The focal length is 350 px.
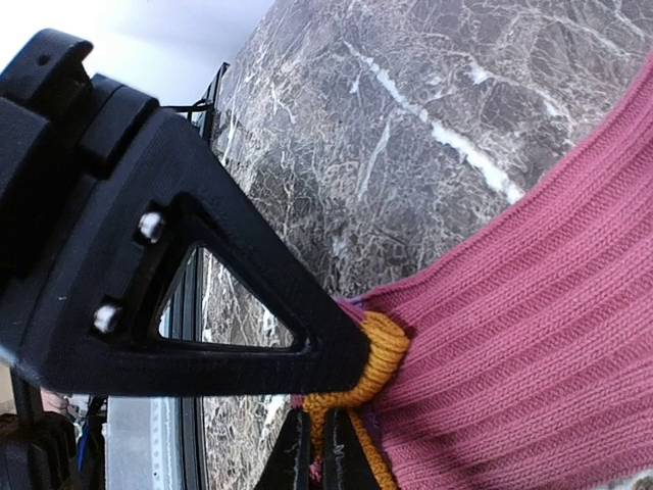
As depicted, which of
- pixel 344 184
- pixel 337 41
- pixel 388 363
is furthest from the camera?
pixel 337 41

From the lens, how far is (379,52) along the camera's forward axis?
15.0 centimetres

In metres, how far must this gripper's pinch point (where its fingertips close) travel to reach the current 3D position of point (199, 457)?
0.14

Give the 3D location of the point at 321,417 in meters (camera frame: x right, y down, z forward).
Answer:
(0.001, 0.048, 0.089)

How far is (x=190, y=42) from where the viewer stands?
1.444ft

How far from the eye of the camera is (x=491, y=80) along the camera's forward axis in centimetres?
9.5

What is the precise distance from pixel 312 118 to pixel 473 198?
11.7cm

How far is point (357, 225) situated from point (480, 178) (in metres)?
0.05

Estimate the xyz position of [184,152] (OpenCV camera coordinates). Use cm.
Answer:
(-2.8, -2.0, 6.9)

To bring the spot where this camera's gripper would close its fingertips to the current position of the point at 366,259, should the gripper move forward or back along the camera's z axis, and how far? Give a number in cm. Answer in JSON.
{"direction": "forward", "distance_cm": 2.7}

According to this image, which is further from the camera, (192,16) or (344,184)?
(192,16)

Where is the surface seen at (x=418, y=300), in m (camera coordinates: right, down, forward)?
(0.029, 0.015, 0.095)

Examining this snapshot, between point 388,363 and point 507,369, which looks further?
point 388,363

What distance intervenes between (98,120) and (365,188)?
0.316 feet

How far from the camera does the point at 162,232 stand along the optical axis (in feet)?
0.23

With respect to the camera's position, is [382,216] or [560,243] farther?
[382,216]

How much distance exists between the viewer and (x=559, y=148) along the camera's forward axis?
7.3 centimetres

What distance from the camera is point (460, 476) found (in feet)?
0.22

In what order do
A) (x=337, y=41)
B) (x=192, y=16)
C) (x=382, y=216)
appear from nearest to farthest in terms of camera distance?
1. (x=382, y=216)
2. (x=337, y=41)
3. (x=192, y=16)

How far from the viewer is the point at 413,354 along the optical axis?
0.09 metres

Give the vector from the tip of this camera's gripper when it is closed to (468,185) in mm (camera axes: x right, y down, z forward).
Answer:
(44, -70, 1)

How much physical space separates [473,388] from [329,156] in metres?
0.12

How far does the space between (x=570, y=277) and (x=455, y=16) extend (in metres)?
0.11

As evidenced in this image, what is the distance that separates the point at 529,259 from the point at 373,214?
0.06 meters

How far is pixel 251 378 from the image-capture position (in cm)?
7.5

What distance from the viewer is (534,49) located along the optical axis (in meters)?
0.08

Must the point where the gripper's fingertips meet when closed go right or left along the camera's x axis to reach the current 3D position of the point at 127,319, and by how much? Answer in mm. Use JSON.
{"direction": "left", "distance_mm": 41}
